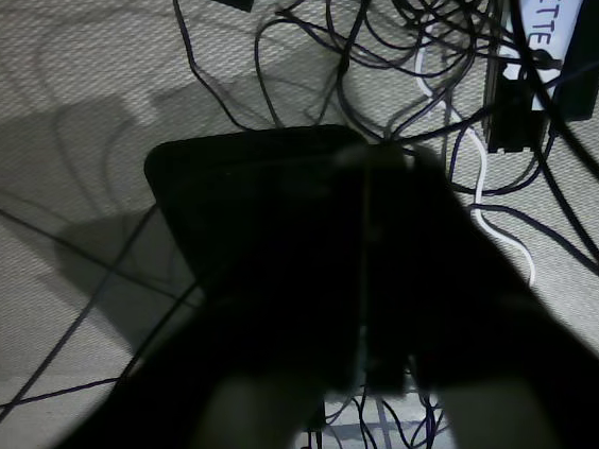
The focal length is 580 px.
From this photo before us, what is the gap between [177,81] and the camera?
745mm

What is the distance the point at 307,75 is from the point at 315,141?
0.284 feet

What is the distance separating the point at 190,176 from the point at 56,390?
28.58 inches

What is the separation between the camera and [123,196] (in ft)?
2.94

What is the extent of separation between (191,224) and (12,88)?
0.28 m

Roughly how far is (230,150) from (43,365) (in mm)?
655

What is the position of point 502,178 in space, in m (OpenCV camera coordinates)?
(0.293, -0.066, 0.794)

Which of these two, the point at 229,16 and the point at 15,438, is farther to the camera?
the point at 15,438

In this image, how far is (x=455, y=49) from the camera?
667 millimetres

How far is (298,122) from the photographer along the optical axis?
765 millimetres

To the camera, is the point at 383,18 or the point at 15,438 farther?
the point at 15,438

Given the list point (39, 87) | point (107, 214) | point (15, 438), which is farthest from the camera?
point (15, 438)

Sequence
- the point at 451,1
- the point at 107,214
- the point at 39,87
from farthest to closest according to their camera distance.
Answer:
the point at 107,214 → the point at 39,87 → the point at 451,1

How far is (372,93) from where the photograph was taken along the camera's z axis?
0.72 meters

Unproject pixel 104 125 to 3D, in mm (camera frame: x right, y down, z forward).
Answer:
(-253, -132, 812)

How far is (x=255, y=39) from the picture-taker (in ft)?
2.29

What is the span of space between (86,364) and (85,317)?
0.16 metres

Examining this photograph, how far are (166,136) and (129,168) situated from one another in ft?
0.29

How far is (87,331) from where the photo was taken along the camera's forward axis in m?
1.14

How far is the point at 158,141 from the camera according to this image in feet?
2.67

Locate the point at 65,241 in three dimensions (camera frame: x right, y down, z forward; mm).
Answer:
(-365, 27, 984)

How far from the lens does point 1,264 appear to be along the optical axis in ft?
3.40

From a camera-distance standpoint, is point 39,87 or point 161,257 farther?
point 161,257
